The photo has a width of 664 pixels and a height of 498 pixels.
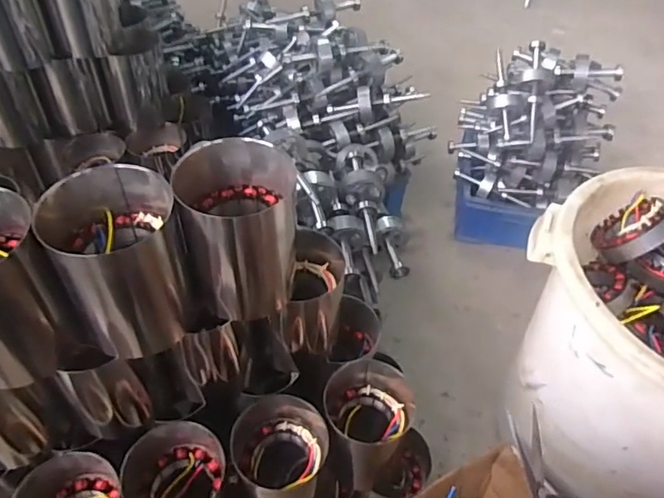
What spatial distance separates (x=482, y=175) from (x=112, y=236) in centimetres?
99.1

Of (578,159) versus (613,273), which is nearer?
(613,273)

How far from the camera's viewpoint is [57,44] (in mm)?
966

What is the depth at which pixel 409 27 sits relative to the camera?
218.1cm

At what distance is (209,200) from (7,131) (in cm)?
69.5

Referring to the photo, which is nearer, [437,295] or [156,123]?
[156,123]

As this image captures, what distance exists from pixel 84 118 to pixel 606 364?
40.17 inches

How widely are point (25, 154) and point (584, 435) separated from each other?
1.137m

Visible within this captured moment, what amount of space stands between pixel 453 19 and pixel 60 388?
7.096 ft

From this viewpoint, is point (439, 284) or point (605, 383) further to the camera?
point (439, 284)

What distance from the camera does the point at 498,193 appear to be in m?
1.253

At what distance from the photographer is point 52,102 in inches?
41.09

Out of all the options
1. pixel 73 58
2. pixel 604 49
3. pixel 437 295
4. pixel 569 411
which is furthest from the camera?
pixel 604 49

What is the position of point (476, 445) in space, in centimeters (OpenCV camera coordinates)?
(26.9, 36.7, 100.4)

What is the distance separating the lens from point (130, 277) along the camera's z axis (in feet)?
1.684

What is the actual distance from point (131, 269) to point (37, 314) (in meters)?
0.110

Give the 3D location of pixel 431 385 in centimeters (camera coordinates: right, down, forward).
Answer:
(19.7, 27.2, 106.8)

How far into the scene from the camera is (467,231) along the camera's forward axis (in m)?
1.327

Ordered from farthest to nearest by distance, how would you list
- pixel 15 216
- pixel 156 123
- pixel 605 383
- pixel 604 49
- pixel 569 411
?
1. pixel 604 49
2. pixel 156 123
3. pixel 569 411
4. pixel 605 383
5. pixel 15 216

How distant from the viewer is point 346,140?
3.621 ft

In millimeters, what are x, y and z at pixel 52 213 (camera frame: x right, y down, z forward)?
(-259, -33, 499)

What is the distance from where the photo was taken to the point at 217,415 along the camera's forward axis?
707 millimetres

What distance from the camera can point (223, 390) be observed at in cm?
71.4
